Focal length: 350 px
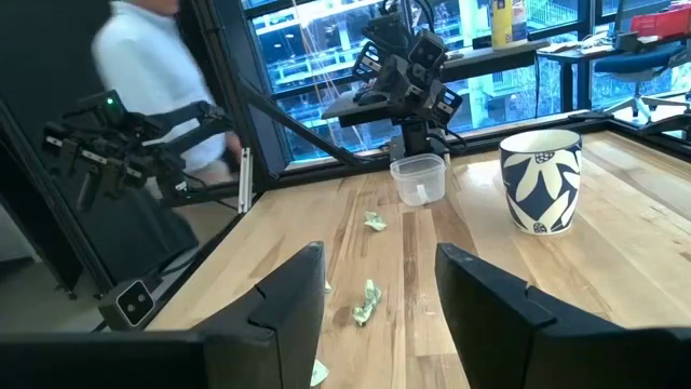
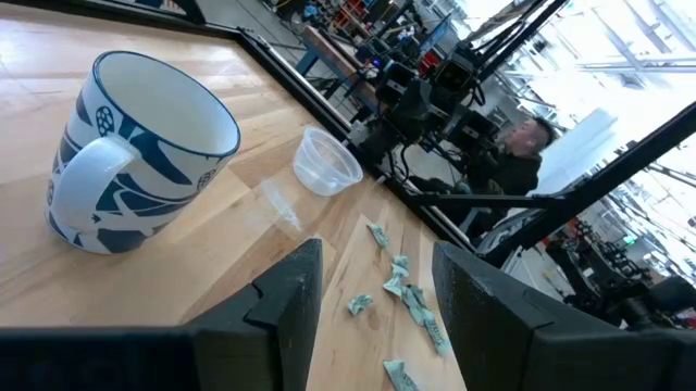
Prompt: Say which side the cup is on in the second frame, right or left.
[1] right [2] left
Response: [2]

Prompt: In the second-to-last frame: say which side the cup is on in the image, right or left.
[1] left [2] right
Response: [2]

